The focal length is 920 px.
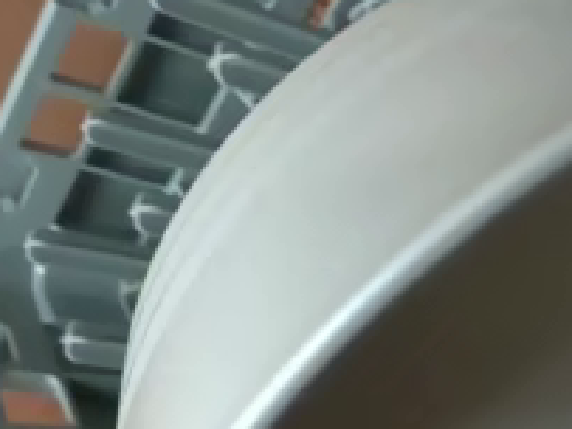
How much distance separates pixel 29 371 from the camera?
0.353 metres

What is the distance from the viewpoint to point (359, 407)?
0.425 feet

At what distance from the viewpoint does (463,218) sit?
0.186 feet

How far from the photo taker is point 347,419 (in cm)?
13.0

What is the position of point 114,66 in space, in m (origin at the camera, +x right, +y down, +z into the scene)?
(-0.072, -0.061, 0.373)

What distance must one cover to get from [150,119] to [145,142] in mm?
12

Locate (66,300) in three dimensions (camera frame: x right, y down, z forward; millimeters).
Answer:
(-97, 38, 395)

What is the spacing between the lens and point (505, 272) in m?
0.126

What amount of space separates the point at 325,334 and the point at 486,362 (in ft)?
0.262

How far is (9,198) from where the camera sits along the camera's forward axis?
0.381 meters

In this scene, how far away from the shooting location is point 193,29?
1.206 ft

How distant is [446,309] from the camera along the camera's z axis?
0.126 metres

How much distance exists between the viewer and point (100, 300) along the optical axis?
40.4 centimetres

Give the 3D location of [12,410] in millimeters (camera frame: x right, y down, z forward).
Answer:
(-107, 76, 346)

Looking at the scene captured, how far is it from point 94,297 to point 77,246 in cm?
2.5
